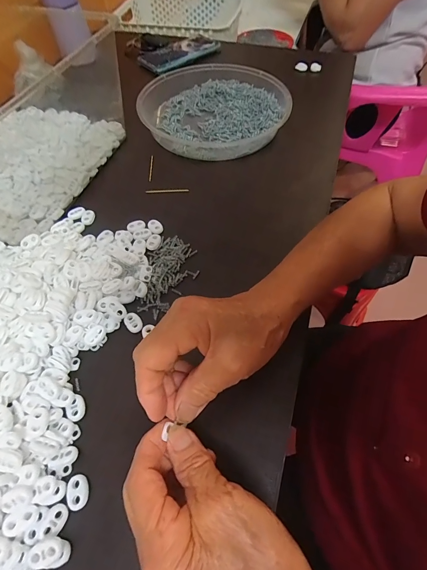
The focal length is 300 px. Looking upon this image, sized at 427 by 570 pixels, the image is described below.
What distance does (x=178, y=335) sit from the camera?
183 mm

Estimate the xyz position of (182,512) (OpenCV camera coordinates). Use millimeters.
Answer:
(-17, 121, 161)

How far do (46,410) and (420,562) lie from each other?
11.56 inches

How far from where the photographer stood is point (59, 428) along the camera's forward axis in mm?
250

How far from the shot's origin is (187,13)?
0.848 metres

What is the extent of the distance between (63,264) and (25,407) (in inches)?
5.54

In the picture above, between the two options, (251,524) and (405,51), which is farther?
(405,51)

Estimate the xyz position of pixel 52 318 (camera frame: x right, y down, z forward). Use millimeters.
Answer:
(-149, 31, 281)

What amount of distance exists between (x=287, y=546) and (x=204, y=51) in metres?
0.783

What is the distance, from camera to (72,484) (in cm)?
23.2

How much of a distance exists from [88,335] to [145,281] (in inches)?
3.04

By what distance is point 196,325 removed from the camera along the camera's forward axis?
0.602 ft

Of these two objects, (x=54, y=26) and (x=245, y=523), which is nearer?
(x=245, y=523)

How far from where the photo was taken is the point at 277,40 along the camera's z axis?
0.916m

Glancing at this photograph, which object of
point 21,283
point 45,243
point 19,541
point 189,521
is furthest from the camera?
point 45,243

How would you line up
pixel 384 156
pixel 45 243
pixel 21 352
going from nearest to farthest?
pixel 21 352
pixel 45 243
pixel 384 156

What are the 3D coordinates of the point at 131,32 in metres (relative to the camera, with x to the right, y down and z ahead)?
(-0.193, -0.592, 0.711)

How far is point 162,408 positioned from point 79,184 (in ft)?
1.088

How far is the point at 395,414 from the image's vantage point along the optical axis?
25.1 cm

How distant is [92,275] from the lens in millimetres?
309

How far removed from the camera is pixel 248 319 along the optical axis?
19.6 cm

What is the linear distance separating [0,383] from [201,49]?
2.297 ft

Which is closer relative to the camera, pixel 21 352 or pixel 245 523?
pixel 245 523
